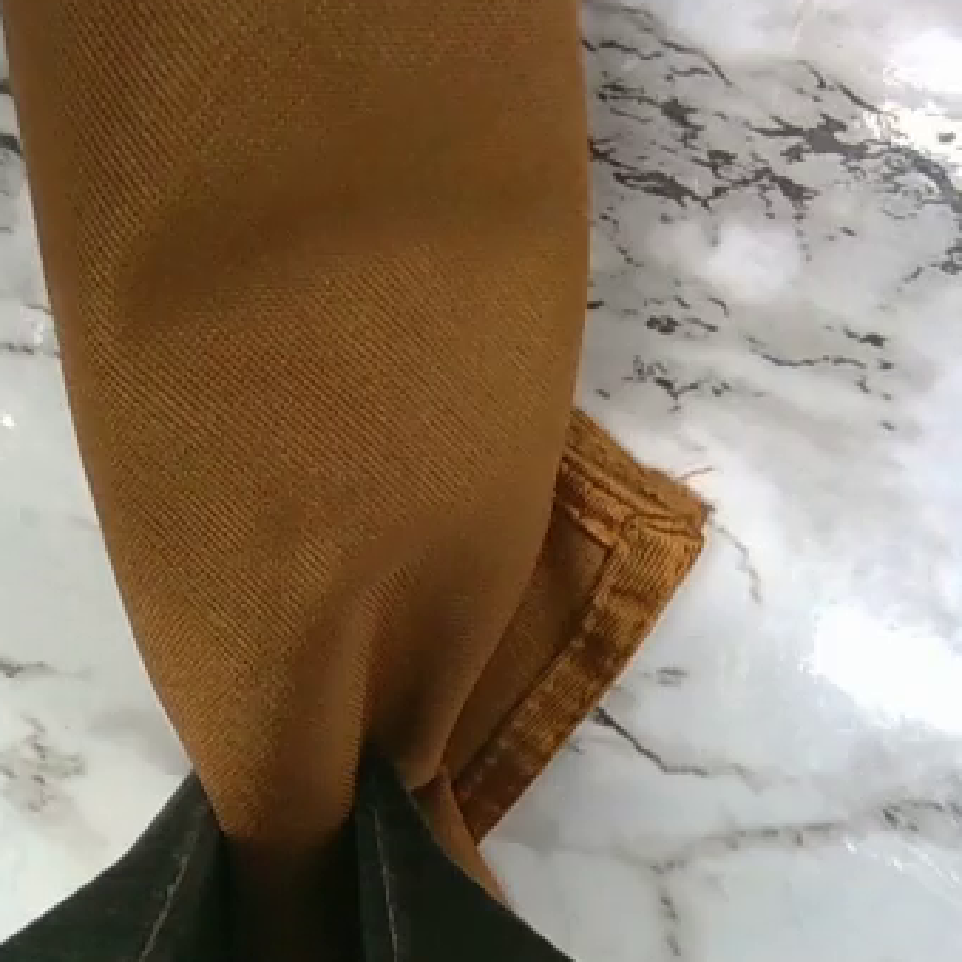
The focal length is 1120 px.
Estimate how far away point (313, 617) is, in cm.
11.4
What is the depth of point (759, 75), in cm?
11.3
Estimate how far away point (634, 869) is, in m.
0.15
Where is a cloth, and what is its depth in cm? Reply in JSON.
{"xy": [310, 168], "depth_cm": 10.3}
